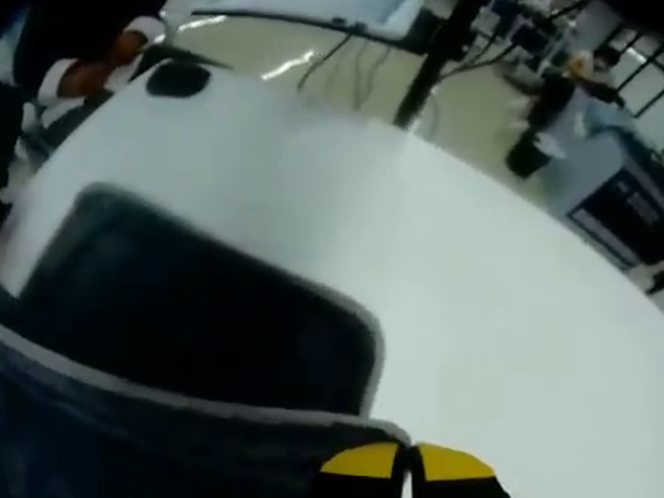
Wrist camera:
What depth would a depth sensor at the camera report for the towel at (188, 331)? I need it in centimetres. about 19.7 cm
i need the depth for pixel (510, 182)
I need it in centimetres. about 175.8 cm
Depth estimate for pixel (164, 111), please. I need it in centimetres. about 32.3 cm
Pixel (178, 114) and pixel (308, 334): which is further from the camera? pixel (178, 114)
Order pixel (605, 379) and pixel (300, 342) by distance to the camera: which is closest? pixel (300, 342)
Is the separation between pixel (453, 352) and the camera under 10 cm? no
Compute the norm of the vector from pixel (308, 334) to pixel (300, 342). I need it in centimetres. about 0.8 cm
